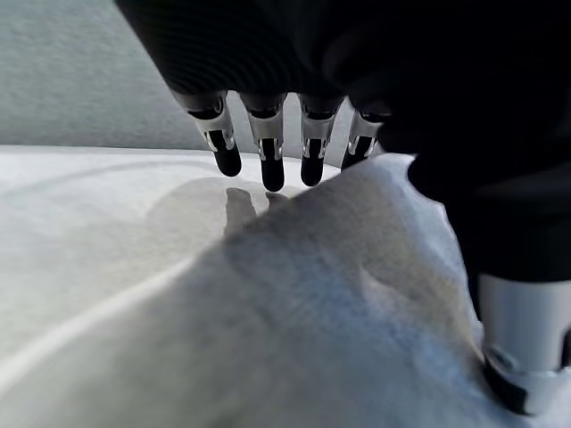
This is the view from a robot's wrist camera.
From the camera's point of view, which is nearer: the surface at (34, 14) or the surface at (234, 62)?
It looks like the surface at (234, 62) is nearer.

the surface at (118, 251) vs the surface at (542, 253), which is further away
The surface at (118, 251) lies farther out.

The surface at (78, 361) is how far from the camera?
Maybe 7.1cm.

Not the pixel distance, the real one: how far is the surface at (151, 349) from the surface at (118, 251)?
4.3cm

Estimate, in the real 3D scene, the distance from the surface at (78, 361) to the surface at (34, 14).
I'd say 14.3cm.

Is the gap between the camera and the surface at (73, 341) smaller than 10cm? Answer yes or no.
Yes

